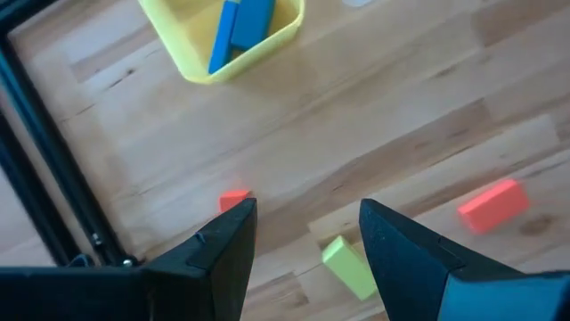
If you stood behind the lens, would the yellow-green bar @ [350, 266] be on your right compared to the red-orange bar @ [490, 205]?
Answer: No
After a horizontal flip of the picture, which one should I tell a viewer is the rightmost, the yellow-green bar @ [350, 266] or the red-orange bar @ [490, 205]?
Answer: The yellow-green bar
